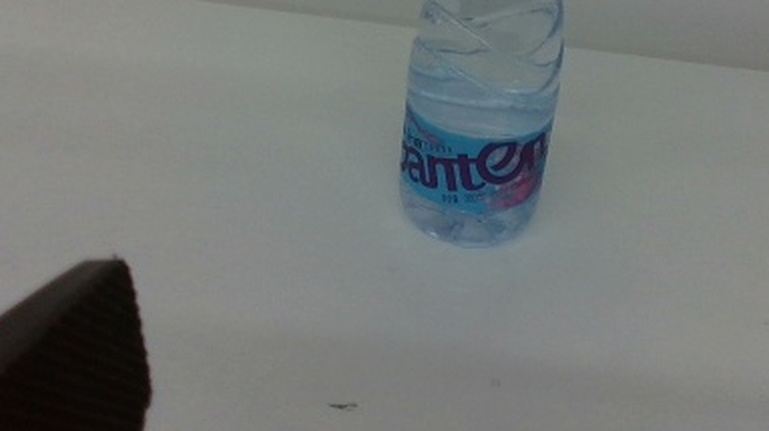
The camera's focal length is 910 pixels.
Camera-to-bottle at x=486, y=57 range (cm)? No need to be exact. 35
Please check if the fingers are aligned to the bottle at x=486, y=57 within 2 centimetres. No.
